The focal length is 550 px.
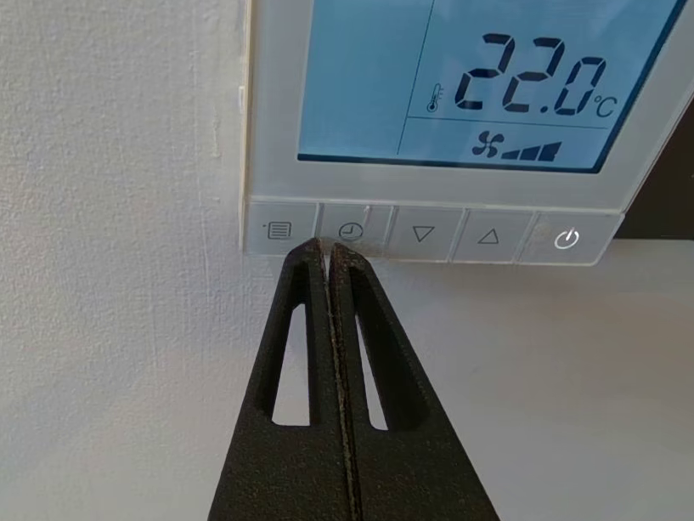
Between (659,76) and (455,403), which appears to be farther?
(455,403)

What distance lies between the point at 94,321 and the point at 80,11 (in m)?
0.08

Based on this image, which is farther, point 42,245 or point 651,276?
point 651,276

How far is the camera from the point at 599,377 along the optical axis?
19.7cm

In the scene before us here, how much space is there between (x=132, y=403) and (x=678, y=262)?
0.550 ft

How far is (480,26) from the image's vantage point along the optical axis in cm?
9.9

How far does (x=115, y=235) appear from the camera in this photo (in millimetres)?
131

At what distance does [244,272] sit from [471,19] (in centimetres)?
8.1

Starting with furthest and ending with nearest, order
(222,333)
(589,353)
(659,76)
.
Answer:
(589,353)
(222,333)
(659,76)

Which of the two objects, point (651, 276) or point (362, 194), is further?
point (651, 276)

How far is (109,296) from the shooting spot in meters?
0.14

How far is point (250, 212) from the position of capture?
0.11 metres

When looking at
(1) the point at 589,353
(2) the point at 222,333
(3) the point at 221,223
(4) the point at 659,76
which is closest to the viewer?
(4) the point at 659,76

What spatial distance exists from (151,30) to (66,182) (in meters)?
0.04

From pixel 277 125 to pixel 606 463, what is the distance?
208mm

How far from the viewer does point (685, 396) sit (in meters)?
0.21

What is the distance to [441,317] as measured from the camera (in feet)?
0.54

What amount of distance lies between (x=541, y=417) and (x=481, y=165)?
4.86 inches

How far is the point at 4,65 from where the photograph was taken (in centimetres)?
10.3

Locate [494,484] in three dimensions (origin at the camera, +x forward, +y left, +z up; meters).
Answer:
(0.229, -0.060, -0.092)

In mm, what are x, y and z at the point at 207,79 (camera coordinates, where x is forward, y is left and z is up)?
(114, 29, 38)

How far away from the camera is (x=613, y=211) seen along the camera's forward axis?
13.0 centimetres

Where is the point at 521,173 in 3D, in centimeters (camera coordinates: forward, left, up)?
(12.1, -3.6, 1.8)
